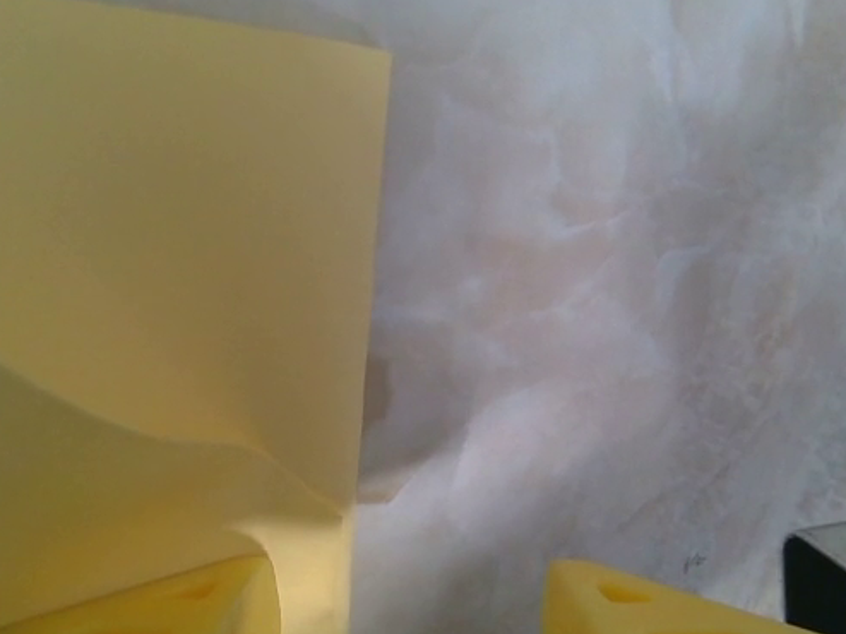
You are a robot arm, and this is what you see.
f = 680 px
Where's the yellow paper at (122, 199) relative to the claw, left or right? left
